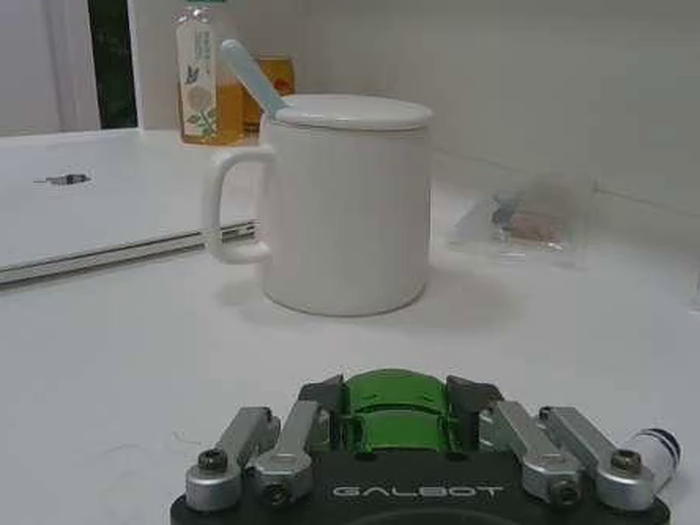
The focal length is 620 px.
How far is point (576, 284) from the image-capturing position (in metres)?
0.35

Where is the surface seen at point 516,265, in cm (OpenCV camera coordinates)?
(10.2, 0.2, 37.4)

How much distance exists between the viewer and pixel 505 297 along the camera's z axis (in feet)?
1.09

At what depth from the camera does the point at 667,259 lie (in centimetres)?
39.0

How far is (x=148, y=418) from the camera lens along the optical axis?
22.3cm

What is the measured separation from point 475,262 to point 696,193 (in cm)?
23.3

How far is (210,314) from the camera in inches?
11.85

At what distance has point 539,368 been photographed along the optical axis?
263mm

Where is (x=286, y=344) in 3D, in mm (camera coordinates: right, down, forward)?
(-28, 37, 276)

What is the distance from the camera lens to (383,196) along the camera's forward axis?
0.929ft

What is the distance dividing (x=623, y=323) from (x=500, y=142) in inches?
14.10

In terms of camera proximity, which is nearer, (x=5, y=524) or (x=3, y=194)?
(x=5, y=524)

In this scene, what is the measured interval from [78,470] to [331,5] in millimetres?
723

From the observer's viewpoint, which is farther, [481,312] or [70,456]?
[481,312]

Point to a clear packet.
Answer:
[524,215]

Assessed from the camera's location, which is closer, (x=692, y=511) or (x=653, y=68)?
(x=692, y=511)

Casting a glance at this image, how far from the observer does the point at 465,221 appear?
427 millimetres

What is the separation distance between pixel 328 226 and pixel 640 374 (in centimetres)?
15.1
